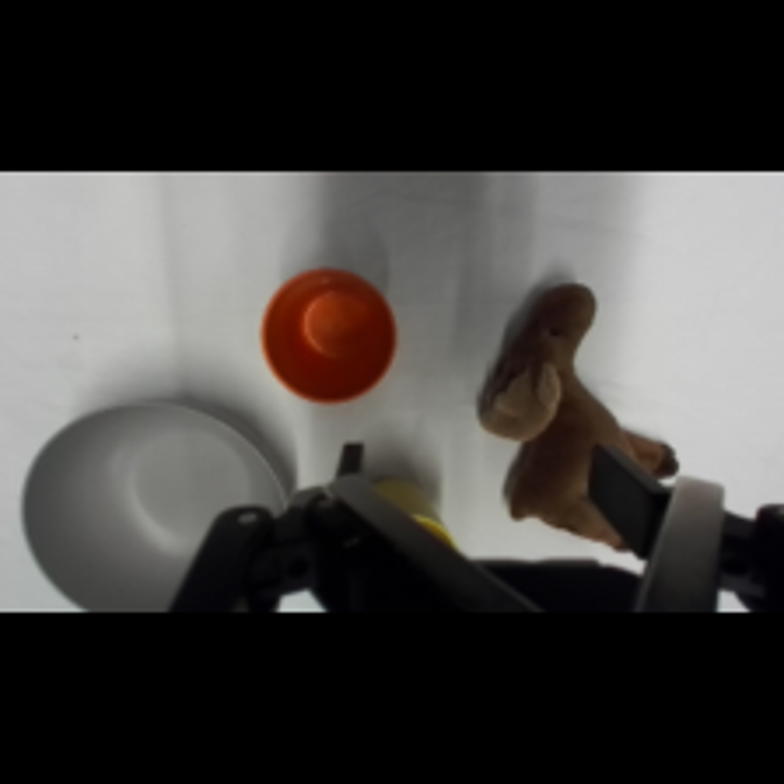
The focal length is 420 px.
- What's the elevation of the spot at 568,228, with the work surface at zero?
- Its height is 0 millimetres.
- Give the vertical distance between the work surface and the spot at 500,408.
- Its height is 38 millimetres.
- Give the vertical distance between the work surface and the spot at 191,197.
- Its height is 0 millimetres.
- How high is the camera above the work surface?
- It's 333 millimetres up.
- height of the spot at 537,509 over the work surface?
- It's 38 millimetres up.
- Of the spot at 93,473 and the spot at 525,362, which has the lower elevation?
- The spot at 93,473 is lower.
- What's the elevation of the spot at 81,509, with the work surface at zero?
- It's 28 millimetres up.
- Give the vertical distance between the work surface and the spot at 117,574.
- It's 31 millimetres up.
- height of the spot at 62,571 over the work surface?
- It's 53 millimetres up.
